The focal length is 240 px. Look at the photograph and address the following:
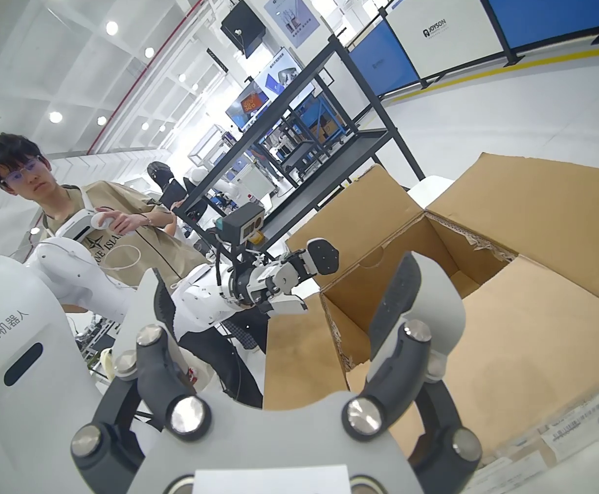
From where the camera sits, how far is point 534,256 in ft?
0.758

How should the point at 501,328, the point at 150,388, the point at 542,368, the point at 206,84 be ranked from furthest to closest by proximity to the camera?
the point at 206,84, the point at 501,328, the point at 542,368, the point at 150,388

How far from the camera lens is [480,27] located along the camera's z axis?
6.675 feet

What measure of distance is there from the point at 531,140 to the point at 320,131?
287.9cm

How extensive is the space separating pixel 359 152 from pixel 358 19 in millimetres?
4441

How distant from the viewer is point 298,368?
330 mm

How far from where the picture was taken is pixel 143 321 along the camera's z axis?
83 mm

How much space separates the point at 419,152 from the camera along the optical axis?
216.8 centimetres

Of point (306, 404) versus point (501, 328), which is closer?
point (501, 328)

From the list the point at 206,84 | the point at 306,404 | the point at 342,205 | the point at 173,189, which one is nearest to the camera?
the point at 306,404

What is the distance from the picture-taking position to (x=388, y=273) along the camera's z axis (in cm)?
44.6

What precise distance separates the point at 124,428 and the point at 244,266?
315 millimetres

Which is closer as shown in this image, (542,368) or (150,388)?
(150,388)

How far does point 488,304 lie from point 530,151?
167.8 centimetres

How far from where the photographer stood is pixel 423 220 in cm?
40.9

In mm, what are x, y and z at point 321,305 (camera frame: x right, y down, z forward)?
(35, 107, 411)

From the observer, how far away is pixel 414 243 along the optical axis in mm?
426

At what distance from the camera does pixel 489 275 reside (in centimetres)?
34.0

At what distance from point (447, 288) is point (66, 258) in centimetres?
64.3

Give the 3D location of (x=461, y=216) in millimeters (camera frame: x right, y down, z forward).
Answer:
(222, -38, 328)

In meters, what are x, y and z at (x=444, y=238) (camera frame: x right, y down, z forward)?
(0.244, -0.010, 0.404)

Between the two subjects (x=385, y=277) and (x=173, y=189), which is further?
(x=173, y=189)

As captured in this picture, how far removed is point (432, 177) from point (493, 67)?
2.728m
